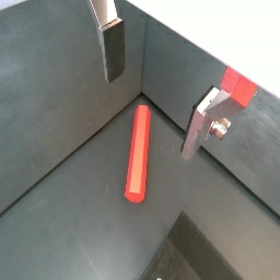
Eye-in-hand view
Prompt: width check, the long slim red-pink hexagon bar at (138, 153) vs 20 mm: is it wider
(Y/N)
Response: Y

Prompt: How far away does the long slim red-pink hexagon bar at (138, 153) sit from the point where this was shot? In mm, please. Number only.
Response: 306

